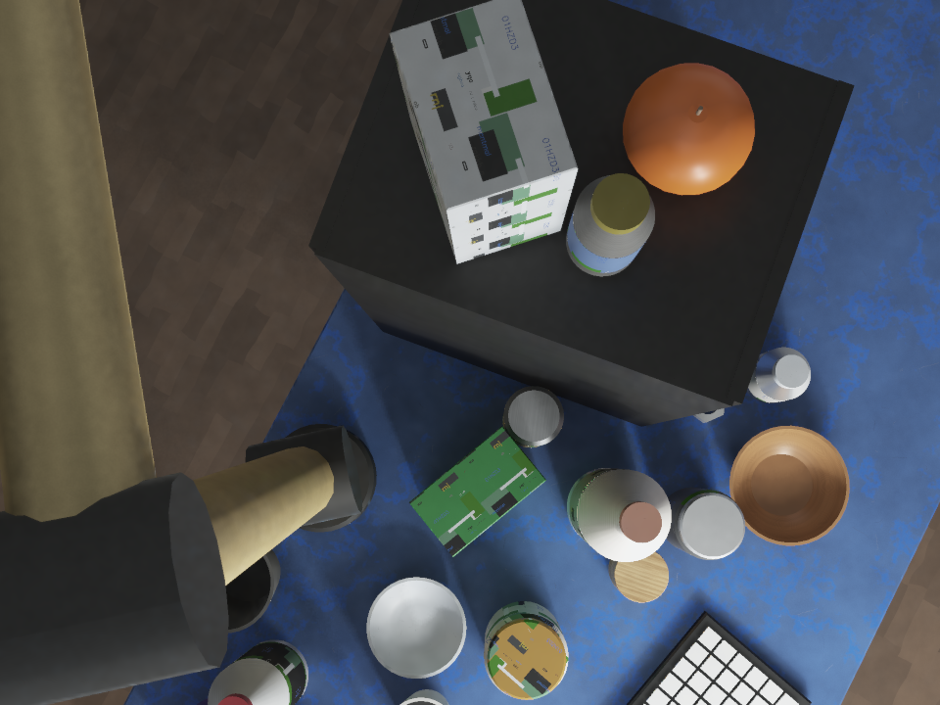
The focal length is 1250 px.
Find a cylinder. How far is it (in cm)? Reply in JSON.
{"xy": [640, 578], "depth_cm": 115.3}
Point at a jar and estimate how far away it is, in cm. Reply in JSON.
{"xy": [705, 523], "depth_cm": 109.6}
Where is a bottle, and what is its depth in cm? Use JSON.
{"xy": [620, 513], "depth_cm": 94.7}
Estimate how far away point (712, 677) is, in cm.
119.0
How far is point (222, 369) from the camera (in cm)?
206.0
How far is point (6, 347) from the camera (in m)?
0.510
